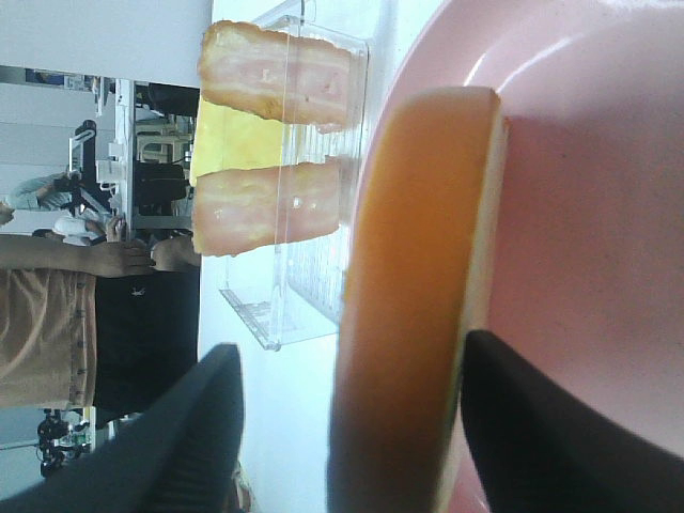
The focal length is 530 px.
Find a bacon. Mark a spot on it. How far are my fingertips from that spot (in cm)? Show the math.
Where the fingertips would meet: pixel (343, 375), depth ≈ 12.0 cm
Bacon: pixel (248, 64), depth ≈ 26.8 cm
Ahead = object depth − fingertip depth = 26.8 − 12.0 = 14.8 cm
Right of the fingertips ≈ -4.7 cm
Down from the fingertips ≈ -11.7 cm
Distance = √(ahead² + right² + down²) = √(14.8² + (-4.7)² + (-11.7)²) = 19.4 cm
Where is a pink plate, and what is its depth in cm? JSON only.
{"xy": [585, 74], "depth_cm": 16.7}
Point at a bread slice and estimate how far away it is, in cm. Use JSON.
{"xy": [419, 277], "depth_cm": 10.0}
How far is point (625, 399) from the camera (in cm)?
15.4
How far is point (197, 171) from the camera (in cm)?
40.1
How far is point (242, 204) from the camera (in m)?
0.28
